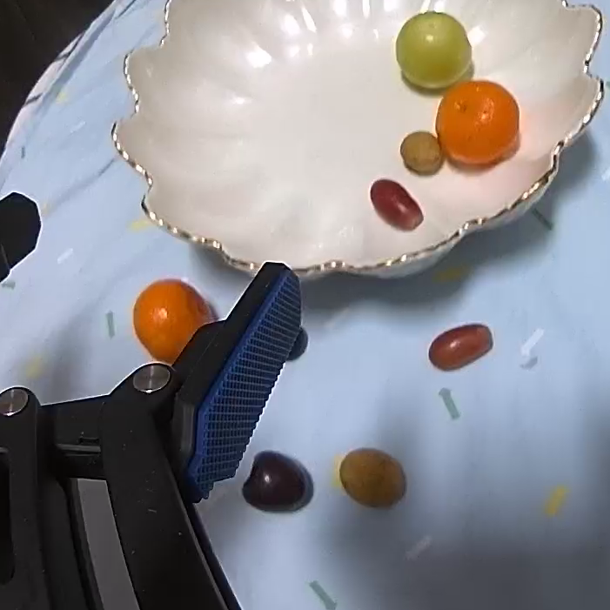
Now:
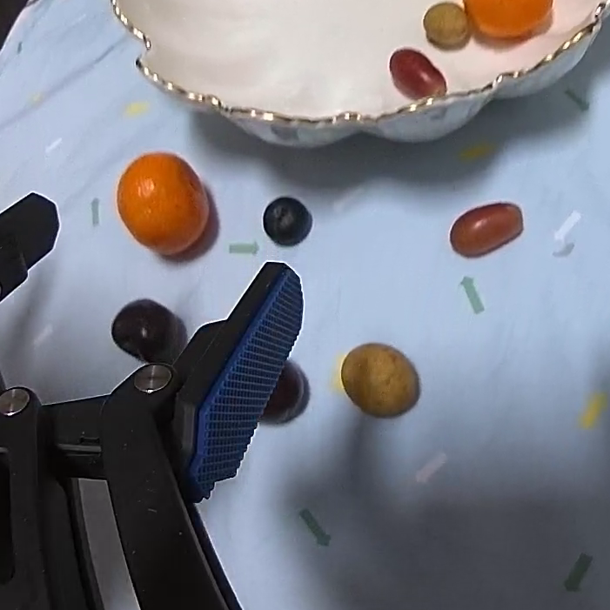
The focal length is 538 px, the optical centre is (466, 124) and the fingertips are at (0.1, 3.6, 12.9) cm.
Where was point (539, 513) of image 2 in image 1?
[512, 584]
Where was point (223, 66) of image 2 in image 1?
[217, 193]
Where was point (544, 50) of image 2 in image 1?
[511, 185]
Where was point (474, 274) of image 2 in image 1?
[451, 386]
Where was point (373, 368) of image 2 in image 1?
[365, 468]
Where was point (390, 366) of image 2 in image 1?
[380, 466]
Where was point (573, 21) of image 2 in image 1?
[538, 149]
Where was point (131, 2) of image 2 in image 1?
[130, 135]
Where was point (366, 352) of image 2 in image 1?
[359, 456]
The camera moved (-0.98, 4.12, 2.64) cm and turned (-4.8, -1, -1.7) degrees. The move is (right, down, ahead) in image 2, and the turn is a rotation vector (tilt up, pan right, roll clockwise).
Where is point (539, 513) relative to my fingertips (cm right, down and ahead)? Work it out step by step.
In image 1: (512, 584)
Lens distortion: too large to triangulate
Depth by eye ≈ 15.2 cm
Right of the camera ≈ 2.5 cm
Down from the camera ≈ 13.7 cm
Offset = (right, down, depth) − fingertips = (2.5, 13.7, 15.2) − (0.1, 3.6, 12.9) = (2.4, 10.1, 2.3) cm
Between the fingers? no
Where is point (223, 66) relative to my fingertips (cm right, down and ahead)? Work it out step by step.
In image 1: (217, 193)
Lens distortion: too large to triangulate
Depth by eye ≈ 25.8 cm
Right of the camera ≈ -12.7 cm
Down from the camera ≈ -3.0 cm
Offset = (right, down, depth) − fingertips = (-12.7, -3.0, 25.8) − (0.1, 3.6, 12.9) = (-12.8, -6.6, 12.9) cm
Between the fingers? no
